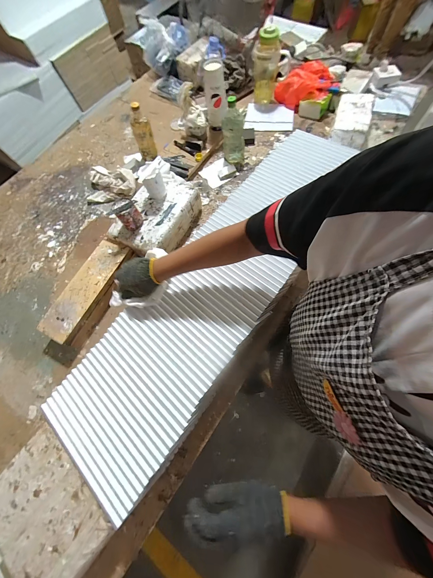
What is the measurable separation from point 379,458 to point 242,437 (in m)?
1.12

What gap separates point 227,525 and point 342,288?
15.49 inches

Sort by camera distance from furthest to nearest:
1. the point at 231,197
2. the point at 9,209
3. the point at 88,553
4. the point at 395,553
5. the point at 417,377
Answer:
the point at 9,209 > the point at 231,197 > the point at 88,553 > the point at 395,553 > the point at 417,377

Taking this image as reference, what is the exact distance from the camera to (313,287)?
33.1cm

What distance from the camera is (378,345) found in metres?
0.22

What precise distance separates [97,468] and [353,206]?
639 mm

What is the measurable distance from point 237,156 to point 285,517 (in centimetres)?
102.9

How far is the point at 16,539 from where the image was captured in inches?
16.08

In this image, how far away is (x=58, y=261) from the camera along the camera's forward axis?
2.532ft

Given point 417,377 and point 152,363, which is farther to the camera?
point 152,363

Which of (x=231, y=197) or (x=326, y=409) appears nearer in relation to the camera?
(x=326, y=409)

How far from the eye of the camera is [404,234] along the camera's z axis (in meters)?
0.20

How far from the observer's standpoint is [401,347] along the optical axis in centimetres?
19.9

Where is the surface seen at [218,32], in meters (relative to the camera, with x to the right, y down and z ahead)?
(0.012, -1.366, 1.147)

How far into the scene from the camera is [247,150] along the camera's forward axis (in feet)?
2.90

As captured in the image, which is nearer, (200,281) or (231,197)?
(200,281)

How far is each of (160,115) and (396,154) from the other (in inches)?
46.00

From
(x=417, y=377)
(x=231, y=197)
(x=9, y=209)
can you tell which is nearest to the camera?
(x=417, y=377)

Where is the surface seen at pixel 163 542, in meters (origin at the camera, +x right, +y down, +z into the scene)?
(-0.239, 1.157, 0.983)

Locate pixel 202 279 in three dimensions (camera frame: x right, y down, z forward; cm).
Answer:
(-3.8, -2.6, 57.3)

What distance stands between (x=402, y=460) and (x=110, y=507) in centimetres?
49.7

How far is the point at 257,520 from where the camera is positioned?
334 millimetres

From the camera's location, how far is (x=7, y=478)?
0.45 meters
